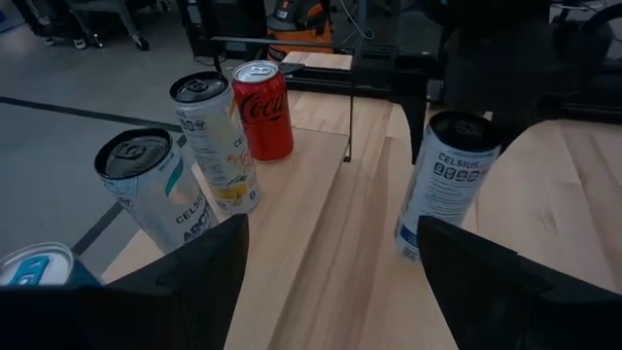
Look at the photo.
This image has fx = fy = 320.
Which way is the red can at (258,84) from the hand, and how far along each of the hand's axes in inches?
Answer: 2.9 left, 1.3 up, 10.8 forward
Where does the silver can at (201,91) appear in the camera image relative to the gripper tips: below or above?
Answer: above
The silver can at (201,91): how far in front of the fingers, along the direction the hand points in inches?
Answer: 7.6
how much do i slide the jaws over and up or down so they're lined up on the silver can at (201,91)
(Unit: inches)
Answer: 4.3 left, 1.3 up
